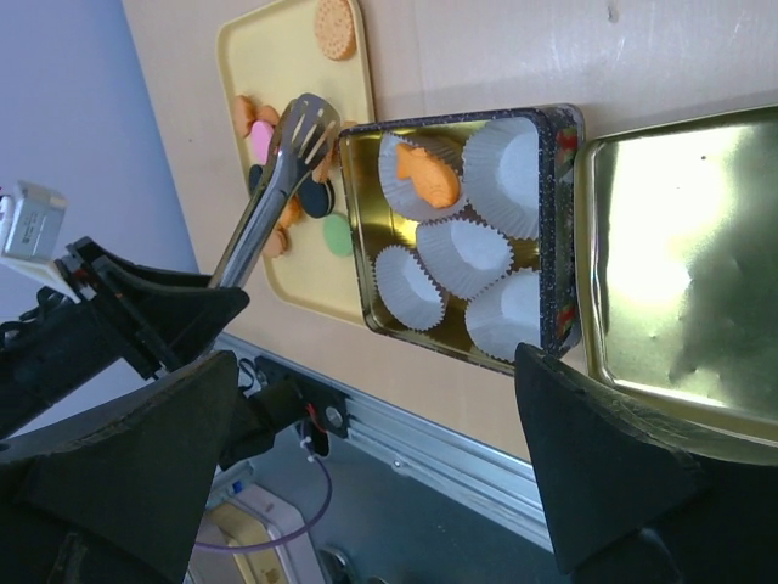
What is the fingertip distance to the yellow tray at x=271, y=60 (inches)? Just the number.
16.2

If the hand keeps moving straight where it points, how far until the fingertips are level with the round tan cookie at x=333, y=24 (inches)? Just the number.
12.9

Which direction and how far sideways to align the fingertips with the gold tin at x=676, y=201 (inches)? Just the number. Positive means right.
6.5

Which side of the fingers is the orange fish-shaped cookie at x=435, y=181 on, and how far over (inches)? Just the number. Use signs: + is right.
1.5

For alignment with the round tan cookie at x=333, y=24, is a rightward move of the end effector required?
no

